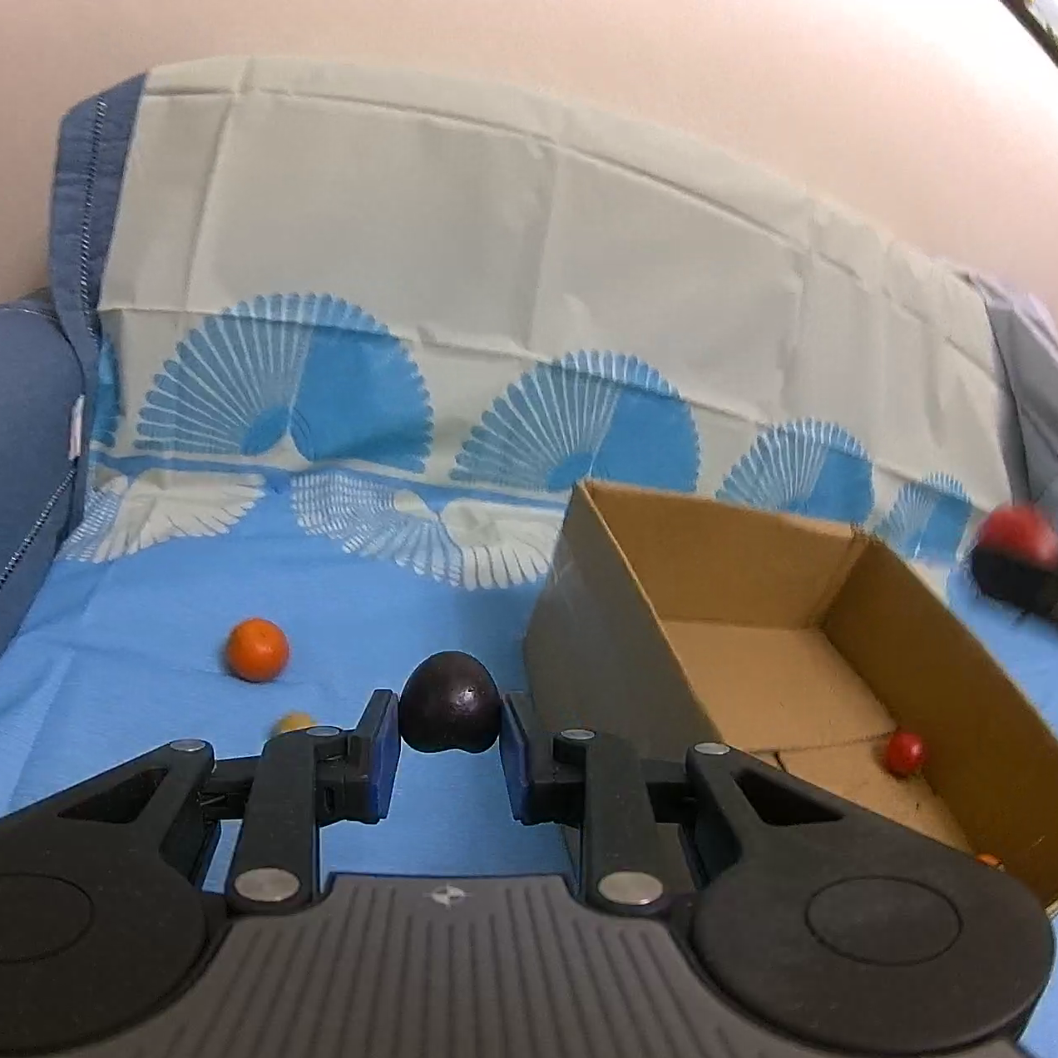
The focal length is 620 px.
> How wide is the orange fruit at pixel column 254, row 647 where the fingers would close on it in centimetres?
around 4.0 centimeters
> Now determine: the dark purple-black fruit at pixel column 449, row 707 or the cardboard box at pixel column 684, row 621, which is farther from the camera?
the cardboard box
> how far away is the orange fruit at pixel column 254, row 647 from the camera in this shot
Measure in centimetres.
around 35.6 centimeters
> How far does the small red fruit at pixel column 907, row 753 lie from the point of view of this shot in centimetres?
around 33.3 centimeters
